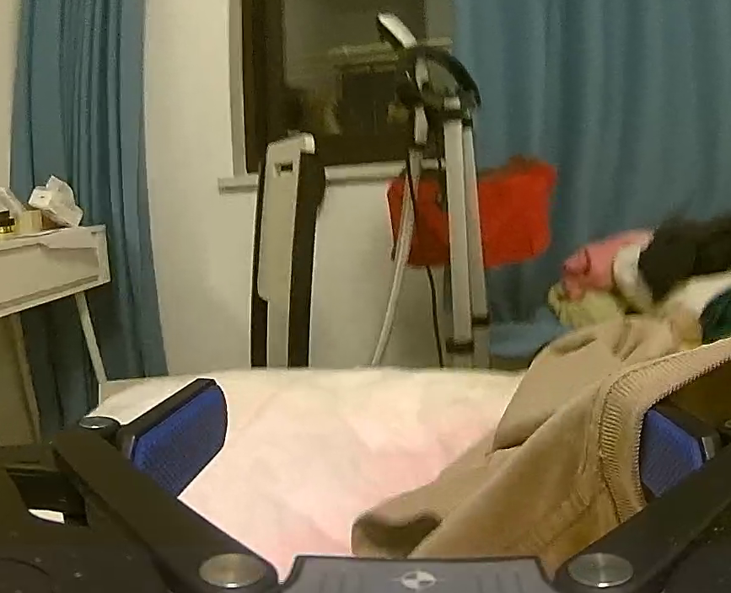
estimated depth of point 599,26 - 141.6 centimeters
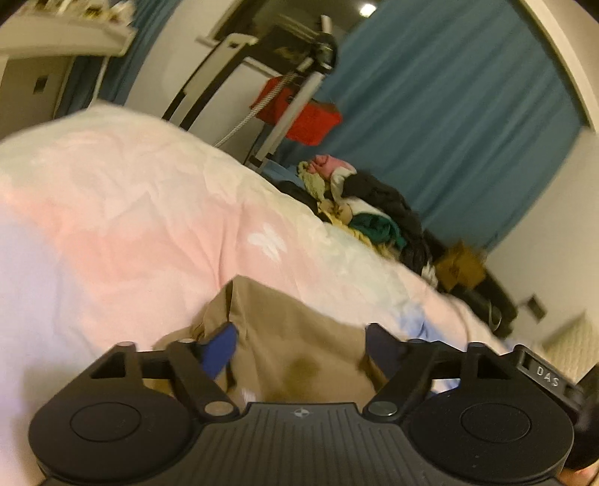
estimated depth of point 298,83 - 85.2 centimeters
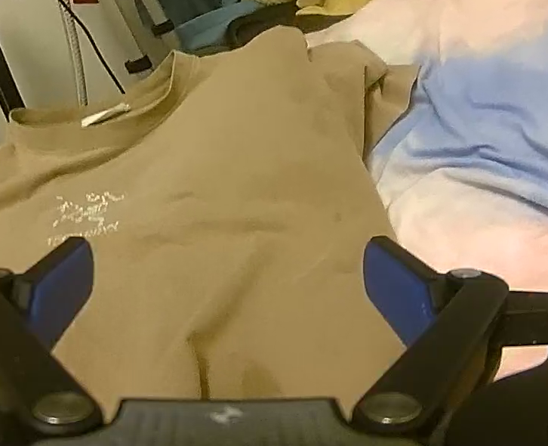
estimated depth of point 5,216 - 45.3 centimeters
